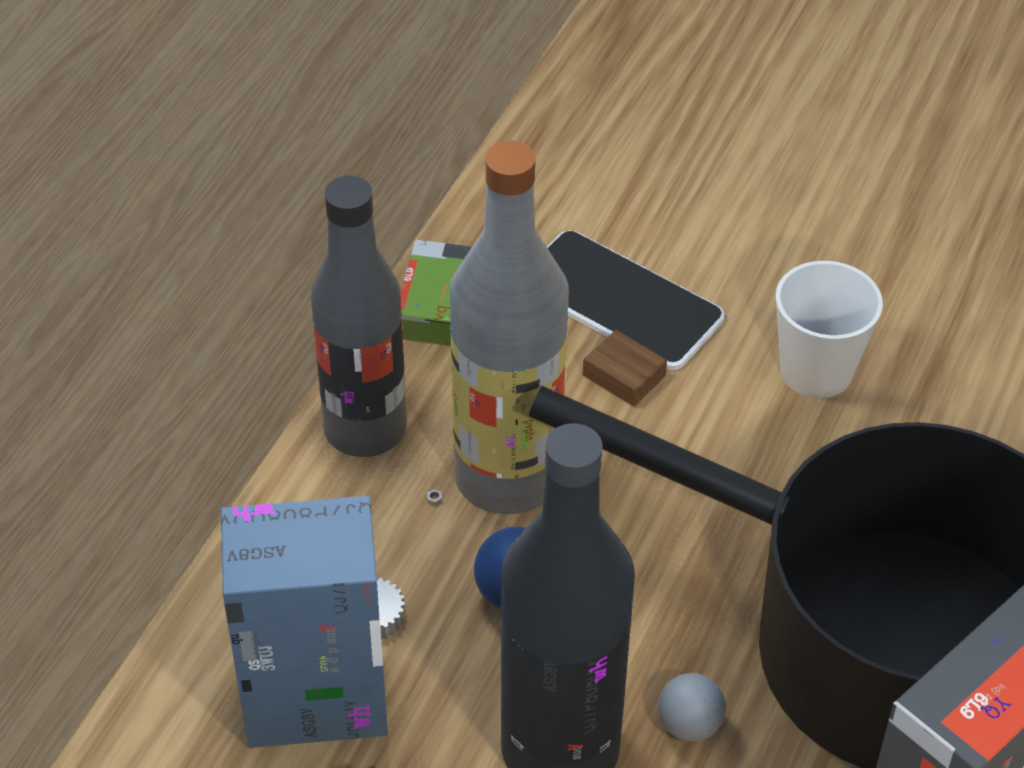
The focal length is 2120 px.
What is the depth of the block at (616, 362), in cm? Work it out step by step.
Physical size ≈ 5.1 cm
Opposite edges: (594, 349), (654, 385)
Size in pixels = √((654 - 594)² + (385 - 349)²) = 70 px
Depth = focal length · physical size / size in pixels = 2120 · 5.1 / 70 = 154.5 cm
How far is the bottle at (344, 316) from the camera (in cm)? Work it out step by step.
Physical size ≈ 5.8 cm
Opposite edges: (313, 318), (401, 314)
Size in pixels = √((401 - 313)² + (318 - 314)²) = 88 px
Depth = focal length · physical size / size in pixels = 2120 · 5.8 / 88 = 139.7 cm
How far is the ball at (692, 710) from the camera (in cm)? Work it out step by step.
Physical size ≈ 4.2 cm
Opposite edges: (692, 673), (692, 741)
Size in pixels = 741 - 673 = 68 px
Depth = focal length · physical size / size in pixels = 2120 · 4.2 / 68 = 130.9 cm
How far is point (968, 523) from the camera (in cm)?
142.5
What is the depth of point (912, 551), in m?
1.442
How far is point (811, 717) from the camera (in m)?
1.333
